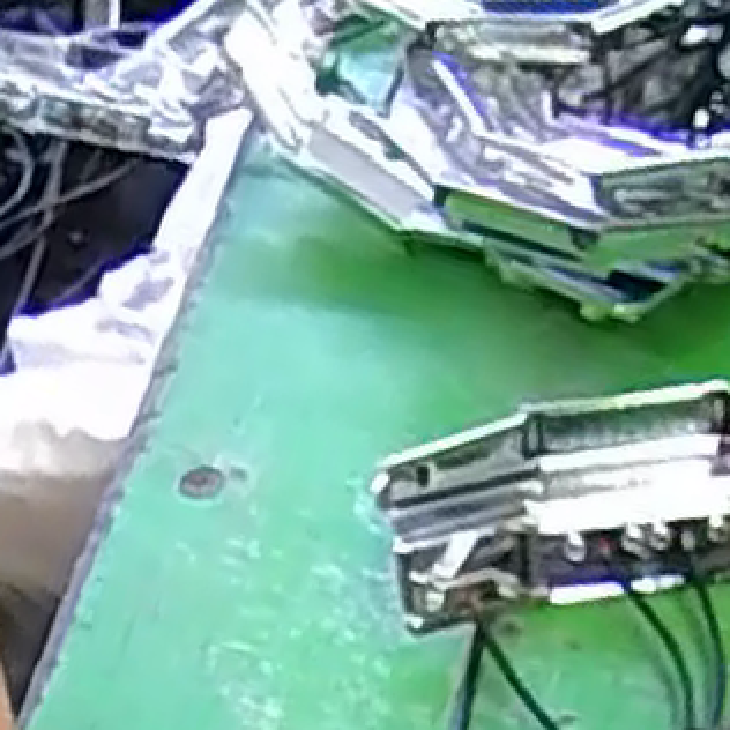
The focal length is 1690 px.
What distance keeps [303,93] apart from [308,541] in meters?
0.14

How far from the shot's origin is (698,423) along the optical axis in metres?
0.33

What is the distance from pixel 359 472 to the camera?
1.173ft

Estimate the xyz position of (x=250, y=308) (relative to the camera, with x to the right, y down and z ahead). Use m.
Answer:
(-0.027, -0.013, 0.405)

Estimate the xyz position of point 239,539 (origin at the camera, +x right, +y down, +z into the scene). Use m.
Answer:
(-0.026, 0.036, 0.347)

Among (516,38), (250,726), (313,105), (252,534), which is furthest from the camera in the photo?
(313,105)

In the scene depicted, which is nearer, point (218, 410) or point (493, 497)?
point (493, 497)

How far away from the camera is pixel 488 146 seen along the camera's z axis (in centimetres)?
37.1

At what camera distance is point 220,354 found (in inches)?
15.45

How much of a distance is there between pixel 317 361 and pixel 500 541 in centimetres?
8.5

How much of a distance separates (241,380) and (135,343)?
55mm

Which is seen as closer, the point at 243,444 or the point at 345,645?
the point at 345,645

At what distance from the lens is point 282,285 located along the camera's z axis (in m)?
0.41

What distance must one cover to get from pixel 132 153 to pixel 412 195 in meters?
0.27

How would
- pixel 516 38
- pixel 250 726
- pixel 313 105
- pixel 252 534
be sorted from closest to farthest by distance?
1. pixel 250 726
2. pixel 252 534
3. pixel 516 38
4. pixel 313 105

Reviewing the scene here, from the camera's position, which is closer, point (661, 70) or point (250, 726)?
point (250, 726)

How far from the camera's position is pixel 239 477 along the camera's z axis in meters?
0.36

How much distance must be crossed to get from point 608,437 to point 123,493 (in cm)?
10.3

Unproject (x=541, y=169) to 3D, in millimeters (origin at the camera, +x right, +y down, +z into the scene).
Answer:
(38, -41, 361)

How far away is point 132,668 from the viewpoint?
324 millimetres

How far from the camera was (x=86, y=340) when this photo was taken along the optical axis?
0.43m

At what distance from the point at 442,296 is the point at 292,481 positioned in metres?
0.07

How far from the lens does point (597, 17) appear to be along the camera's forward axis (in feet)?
1.22
